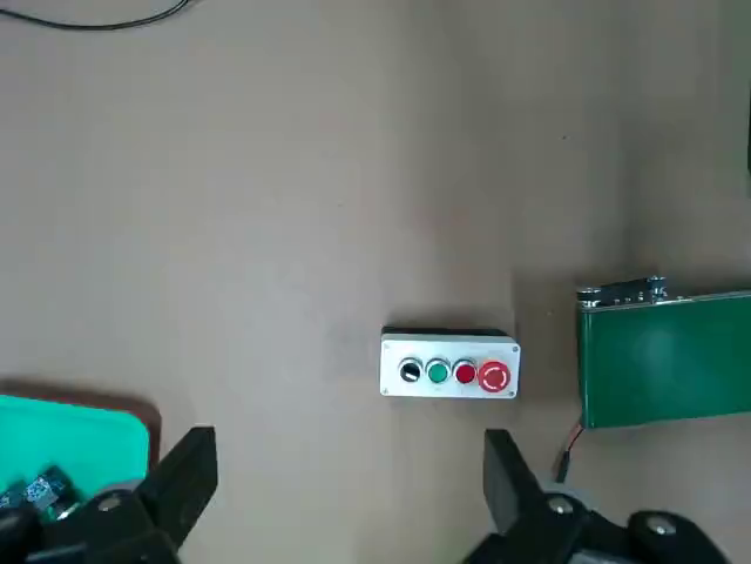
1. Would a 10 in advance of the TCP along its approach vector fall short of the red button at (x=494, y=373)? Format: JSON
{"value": true}
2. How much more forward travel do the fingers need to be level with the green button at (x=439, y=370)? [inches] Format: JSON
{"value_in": 15.1}
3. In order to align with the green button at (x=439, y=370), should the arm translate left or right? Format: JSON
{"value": "right"}
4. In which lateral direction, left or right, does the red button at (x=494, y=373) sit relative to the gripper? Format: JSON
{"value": "right"}
